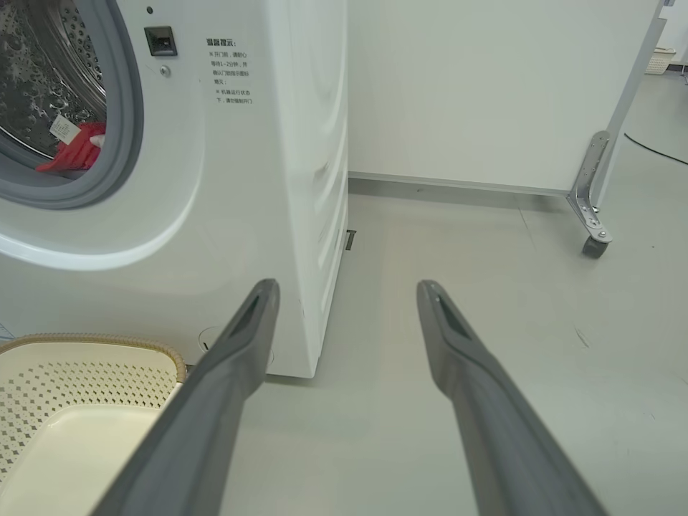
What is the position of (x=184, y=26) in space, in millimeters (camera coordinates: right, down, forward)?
(-111, -162, 236)

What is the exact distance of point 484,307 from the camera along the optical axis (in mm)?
660

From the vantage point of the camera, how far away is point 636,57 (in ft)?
2.18

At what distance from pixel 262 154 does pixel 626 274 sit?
801 millimetres

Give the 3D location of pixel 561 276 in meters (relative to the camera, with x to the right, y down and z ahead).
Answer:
(0.445, 0.039, 0.725)

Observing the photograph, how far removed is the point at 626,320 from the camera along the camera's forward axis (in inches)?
24.96

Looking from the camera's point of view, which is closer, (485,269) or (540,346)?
(540,346)

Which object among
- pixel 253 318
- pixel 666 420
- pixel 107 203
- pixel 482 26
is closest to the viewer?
pixel 253 318

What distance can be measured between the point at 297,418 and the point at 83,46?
653mm

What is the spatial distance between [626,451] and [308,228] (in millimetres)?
509

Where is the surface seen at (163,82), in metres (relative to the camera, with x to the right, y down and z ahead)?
(-0.145, -0.142, 0.275)

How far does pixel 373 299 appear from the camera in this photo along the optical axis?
2.196 ft

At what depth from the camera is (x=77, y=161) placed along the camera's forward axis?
40.0cm

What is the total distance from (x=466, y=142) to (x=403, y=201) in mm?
212

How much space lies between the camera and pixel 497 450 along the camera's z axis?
0.06 metres

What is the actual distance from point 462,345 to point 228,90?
25.4 cm

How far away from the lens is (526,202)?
95.8cm

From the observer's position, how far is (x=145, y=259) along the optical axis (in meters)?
0.38

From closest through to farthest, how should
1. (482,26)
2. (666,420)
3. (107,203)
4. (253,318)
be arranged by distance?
(253,318) → (107,203) → (666,420) → (482,26)

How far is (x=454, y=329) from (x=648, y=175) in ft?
4.57

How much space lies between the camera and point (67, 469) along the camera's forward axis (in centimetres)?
42.6

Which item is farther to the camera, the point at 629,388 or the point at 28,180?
the point at 629,388

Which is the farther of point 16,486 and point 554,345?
point 554,345
